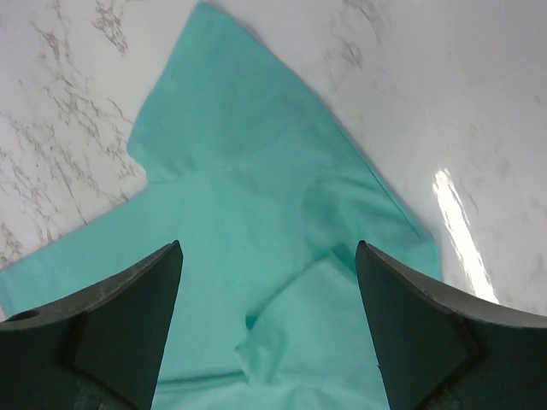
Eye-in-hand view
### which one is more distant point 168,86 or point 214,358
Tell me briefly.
Looks like point 214,358.

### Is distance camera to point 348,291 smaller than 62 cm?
yes

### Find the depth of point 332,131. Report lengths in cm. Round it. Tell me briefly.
Roughly 26 cm from the viewpoint.

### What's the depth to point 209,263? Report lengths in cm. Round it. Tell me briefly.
Maybe 33 cm.

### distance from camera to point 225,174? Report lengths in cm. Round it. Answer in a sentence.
That's 31 cm.

